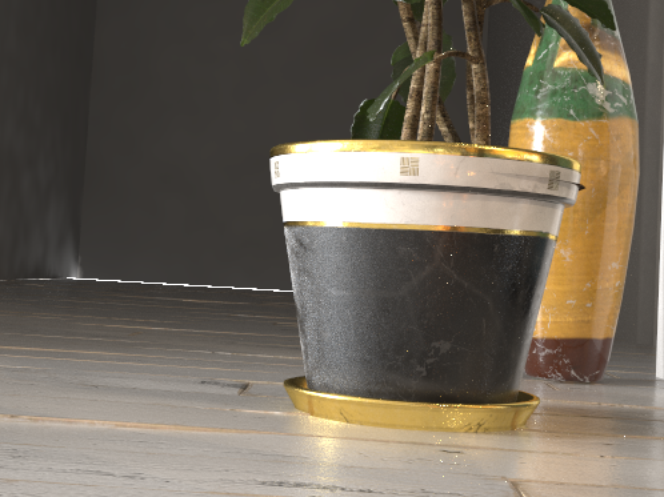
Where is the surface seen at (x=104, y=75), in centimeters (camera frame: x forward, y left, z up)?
(785, 153, 117)

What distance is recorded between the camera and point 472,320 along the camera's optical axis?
4.08 feet

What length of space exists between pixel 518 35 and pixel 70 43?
2.79 metres

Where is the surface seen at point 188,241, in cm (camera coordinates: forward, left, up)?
(782, 95, 5)

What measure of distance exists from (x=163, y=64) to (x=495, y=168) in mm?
6855

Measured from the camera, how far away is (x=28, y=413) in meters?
1.17

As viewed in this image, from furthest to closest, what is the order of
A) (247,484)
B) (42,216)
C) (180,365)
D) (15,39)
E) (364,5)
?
1. (364,5)
2. (42,216)
3. (15,39)
4. (180,365)
5. (247,484)

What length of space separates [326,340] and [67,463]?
0.43 meters

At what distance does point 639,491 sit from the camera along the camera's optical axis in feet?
3.17

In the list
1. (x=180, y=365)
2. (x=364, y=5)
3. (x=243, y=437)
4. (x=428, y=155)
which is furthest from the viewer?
(x=364, y=5)

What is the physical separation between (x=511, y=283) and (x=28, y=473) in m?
0.58

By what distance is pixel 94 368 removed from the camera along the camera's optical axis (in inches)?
65.6

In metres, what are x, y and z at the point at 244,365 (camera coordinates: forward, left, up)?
(1.86, 0.14, -0.18)

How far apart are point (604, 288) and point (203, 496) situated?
1.20 m

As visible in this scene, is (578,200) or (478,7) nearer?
(478,7)

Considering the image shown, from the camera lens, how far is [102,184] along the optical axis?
7835 millimetres

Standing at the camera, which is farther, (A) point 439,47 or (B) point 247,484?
(A) point 439,47

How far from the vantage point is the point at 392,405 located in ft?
4.02

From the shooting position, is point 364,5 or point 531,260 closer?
point 531,260

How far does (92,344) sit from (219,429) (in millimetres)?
1018

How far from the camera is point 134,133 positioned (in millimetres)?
7835

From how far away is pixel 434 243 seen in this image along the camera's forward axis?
1.22m

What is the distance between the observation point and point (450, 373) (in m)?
1.25
